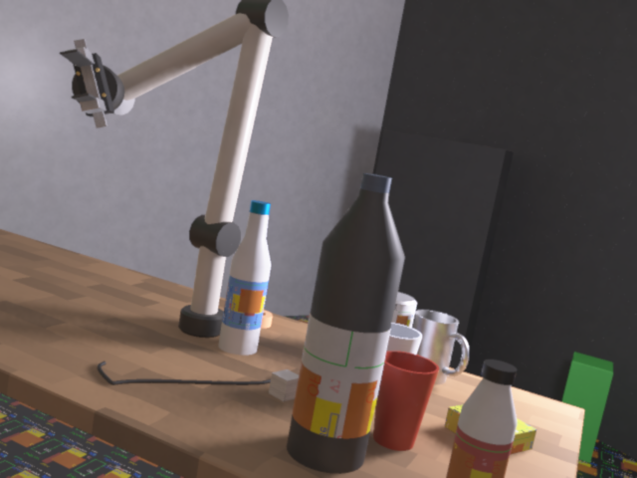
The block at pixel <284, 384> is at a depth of 814 mm.
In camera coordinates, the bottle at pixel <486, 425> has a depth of 569 mm.
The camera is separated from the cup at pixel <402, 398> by 719 mm.
